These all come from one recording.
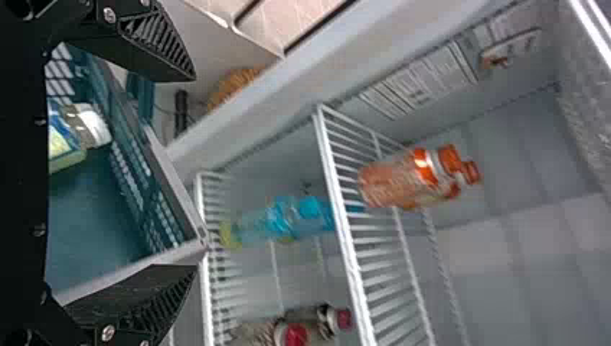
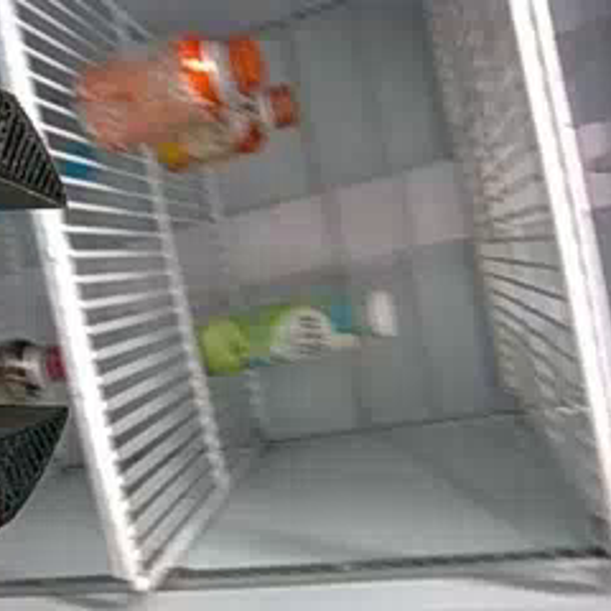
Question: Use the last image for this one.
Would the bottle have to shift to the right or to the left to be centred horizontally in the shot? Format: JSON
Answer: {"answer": "right"}

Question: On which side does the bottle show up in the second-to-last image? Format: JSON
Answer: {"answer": "right"}

